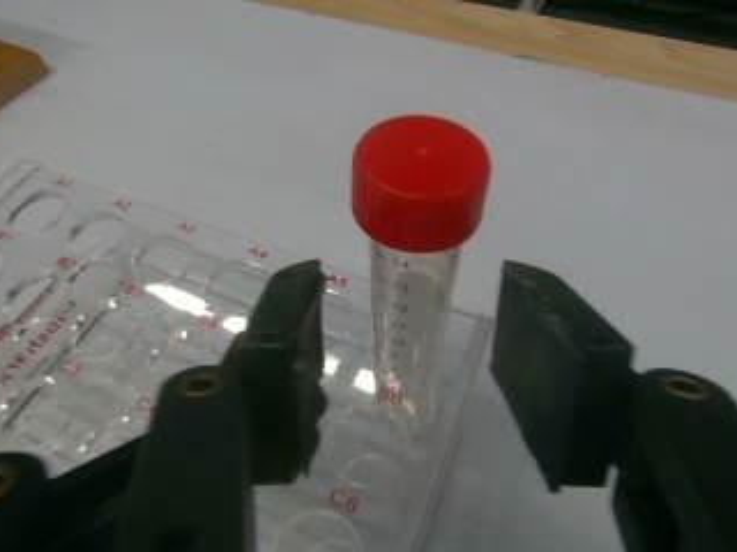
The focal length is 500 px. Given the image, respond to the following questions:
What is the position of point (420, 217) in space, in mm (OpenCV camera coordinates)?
(7, -8, 72)

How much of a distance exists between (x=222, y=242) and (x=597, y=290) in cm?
15.5

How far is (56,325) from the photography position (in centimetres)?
12.6

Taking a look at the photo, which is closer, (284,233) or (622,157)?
(284,233)

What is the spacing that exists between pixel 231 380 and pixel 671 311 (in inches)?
7.69

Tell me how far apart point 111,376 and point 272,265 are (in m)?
0.05

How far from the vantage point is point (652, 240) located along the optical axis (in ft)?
0.74

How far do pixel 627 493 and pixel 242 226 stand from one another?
200mm

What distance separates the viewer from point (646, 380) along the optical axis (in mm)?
70

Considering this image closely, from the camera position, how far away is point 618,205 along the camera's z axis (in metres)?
0.24

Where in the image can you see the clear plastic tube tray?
(14, 334)

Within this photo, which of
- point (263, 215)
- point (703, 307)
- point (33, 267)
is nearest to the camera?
point (33, 267)

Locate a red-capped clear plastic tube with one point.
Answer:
(415,277)

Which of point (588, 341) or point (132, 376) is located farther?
point (132, 376)

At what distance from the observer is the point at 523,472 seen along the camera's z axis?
16.9 centimetres

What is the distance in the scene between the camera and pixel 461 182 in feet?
0.23

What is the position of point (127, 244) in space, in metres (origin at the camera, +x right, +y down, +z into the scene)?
(-0.069, -0.009, 0.141)

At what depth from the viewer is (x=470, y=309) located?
0.21m

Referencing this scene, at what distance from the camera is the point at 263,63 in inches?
12.54
